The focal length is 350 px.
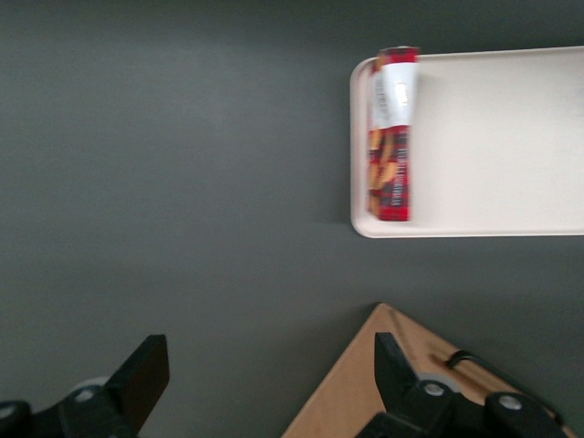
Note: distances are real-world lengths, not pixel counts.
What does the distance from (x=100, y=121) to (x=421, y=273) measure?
567 millimetres

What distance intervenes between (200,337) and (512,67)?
64.6 cm

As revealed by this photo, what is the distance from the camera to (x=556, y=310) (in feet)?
1.824

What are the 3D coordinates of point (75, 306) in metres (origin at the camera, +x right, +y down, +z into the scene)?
(-0.395, 0.148, 0.634)

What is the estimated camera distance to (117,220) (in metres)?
0.594

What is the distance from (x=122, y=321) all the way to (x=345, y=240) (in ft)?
1.384

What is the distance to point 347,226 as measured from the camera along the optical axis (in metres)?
0.561

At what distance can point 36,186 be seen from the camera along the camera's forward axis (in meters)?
0.595

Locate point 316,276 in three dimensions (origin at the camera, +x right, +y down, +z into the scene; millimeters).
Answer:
(35, 86, 582)

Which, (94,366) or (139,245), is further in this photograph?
(94,366)

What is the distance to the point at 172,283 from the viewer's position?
60.7 centimetres

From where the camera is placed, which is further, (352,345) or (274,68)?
(352,345)

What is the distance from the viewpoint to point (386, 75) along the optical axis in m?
0.441

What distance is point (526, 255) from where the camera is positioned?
1.784 ft

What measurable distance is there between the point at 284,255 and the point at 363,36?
351 millimetres

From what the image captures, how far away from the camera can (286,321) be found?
0.602m

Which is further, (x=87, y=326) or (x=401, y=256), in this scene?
(x=87, y=326)
